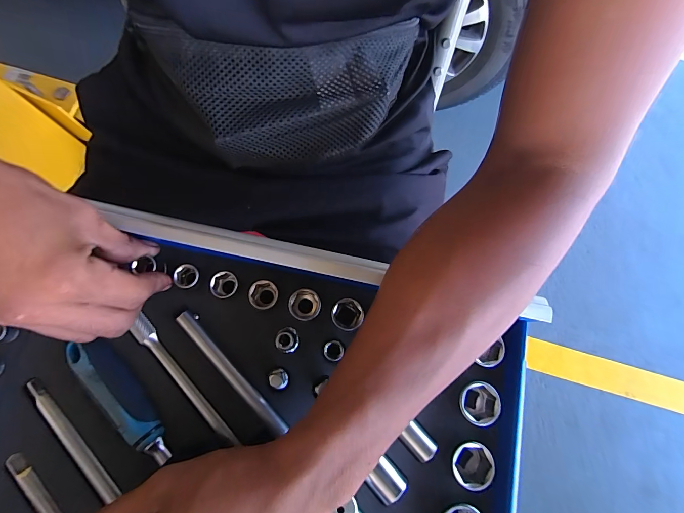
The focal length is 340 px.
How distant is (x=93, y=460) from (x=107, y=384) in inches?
2.29

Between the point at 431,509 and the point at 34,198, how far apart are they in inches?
13.41

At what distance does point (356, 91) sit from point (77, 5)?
49.21 inches

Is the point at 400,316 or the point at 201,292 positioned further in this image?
the point at 201,292

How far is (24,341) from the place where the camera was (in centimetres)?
27.6

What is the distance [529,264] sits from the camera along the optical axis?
8.04 inches

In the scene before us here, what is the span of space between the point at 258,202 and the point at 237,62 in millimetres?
137

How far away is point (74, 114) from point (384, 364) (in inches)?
50.97

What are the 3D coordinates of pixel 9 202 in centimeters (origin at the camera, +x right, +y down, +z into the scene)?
(-18.3, -3.0, 18.9)

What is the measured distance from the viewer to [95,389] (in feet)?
0.85

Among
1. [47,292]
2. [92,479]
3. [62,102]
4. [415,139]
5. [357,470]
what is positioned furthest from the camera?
[62,102]

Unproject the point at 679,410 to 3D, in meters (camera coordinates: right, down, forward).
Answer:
(1.186, 0.539, 1.201)

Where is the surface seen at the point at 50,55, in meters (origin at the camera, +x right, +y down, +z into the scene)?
(-0.872, -0.600, 1.023)

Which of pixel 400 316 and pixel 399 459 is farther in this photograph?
pixel 399 459

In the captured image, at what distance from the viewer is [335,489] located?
0.20 m

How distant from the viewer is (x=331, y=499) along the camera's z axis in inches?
8.10

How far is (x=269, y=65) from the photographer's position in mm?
268

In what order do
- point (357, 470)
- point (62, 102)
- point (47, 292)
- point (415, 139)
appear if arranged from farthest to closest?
point (62, 102) > point (415, 139) > point (357, 470) > point (47, 292)

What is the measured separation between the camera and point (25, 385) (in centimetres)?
26.6

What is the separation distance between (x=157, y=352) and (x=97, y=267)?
0.10m

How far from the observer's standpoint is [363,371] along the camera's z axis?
21.0 cm

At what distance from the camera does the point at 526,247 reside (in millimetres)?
203

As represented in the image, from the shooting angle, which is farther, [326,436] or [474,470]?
[474,470]
